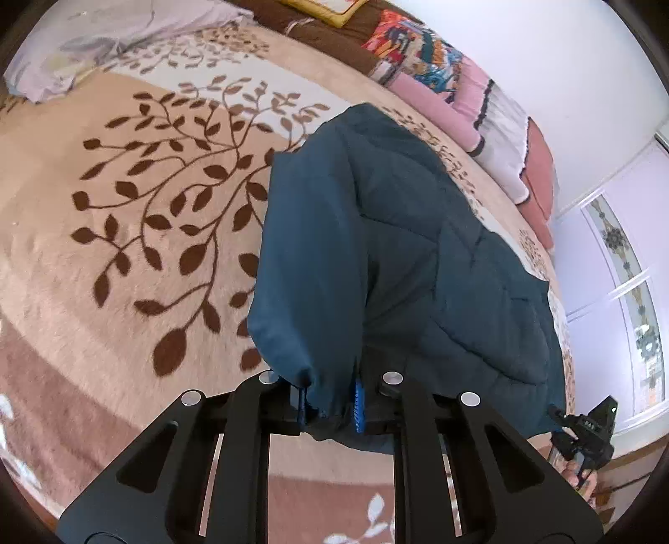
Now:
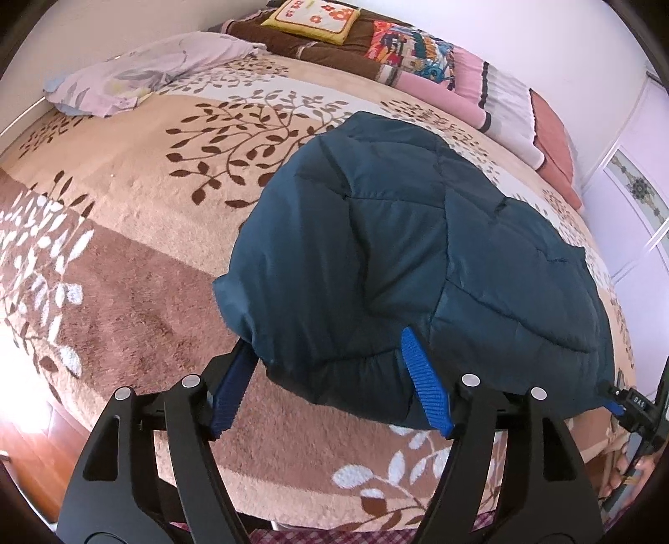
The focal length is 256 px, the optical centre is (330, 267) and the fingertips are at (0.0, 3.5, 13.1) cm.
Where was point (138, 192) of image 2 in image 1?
[37, 266]
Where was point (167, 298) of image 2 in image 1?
[92, 441]
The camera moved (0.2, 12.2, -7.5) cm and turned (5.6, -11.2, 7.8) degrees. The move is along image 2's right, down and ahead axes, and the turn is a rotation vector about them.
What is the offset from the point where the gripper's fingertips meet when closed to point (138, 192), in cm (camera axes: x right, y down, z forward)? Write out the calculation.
Same point in image 1: (37, 266)
Lens distortion: too large to triangulate
Depth ~ 21.1 cm
Right of the camera ~ -20.8 cm
Down from the camera ~ -8.1 cm
From the fingertips = (right, down, depth) - fingertips = (-20.8, -8.1, 21.1) - (0.0, 3.5, 13.1) = (-20.8, -11.6, 8.0) cm
Between the fingers? no
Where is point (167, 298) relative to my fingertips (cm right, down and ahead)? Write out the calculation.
Same point in image 1: (92, 441)
Lens distortion: too large to triangulate
Depth ~ 17.0 cm
Right of the camera ~ -12.8 cm
Down from the camera ~ 2.4 cm
From the fingertips = (right, down, depth) - fingertips = (-12.8, 2.4, 17.0) - (0.0, 3.5, 13.1) = (-12.8, -1.1, 3.9) cm
Between the fingers? no
